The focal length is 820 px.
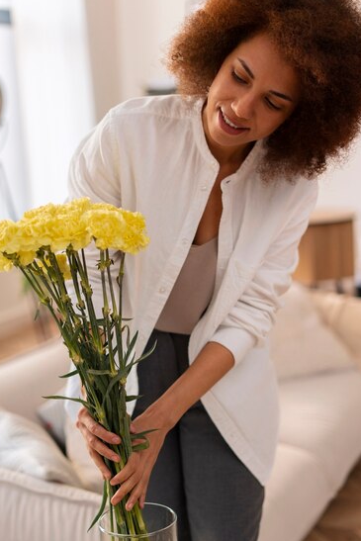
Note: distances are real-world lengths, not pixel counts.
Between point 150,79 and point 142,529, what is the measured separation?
591cm

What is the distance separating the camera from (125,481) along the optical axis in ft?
3.79

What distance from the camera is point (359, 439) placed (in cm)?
292

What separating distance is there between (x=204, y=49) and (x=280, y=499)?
1.35 metres

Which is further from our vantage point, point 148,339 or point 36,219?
point 148,339

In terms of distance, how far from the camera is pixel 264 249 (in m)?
1.59

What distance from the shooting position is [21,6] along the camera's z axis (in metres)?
5.73

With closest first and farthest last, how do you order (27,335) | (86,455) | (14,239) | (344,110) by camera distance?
1. (14,239)
2. (344,110)
3. (86,455)
4. (27,335)

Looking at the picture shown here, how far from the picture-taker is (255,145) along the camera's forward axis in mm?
1626

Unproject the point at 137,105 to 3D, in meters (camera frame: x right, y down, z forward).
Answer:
(-0.08, -0.31, 1.56)

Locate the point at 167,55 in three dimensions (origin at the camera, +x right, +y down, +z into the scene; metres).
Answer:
(-0.03, -0.43, 1.65)

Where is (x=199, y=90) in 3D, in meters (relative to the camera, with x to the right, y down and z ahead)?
(0.04, -0.34, 1.58)

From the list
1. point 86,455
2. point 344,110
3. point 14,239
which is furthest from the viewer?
point 86,455

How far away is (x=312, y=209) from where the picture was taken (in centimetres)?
167

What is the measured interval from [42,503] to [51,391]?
769 mm

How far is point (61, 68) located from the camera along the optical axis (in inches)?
238

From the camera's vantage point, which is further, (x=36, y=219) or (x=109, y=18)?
(x=109, y=18)

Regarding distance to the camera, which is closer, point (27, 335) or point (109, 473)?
point (109, 473)

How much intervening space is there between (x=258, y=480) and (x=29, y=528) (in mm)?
498

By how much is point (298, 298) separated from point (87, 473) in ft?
5.06

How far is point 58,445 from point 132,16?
5.06 m

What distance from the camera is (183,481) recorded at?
5.50 ft

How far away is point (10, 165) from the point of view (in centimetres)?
579
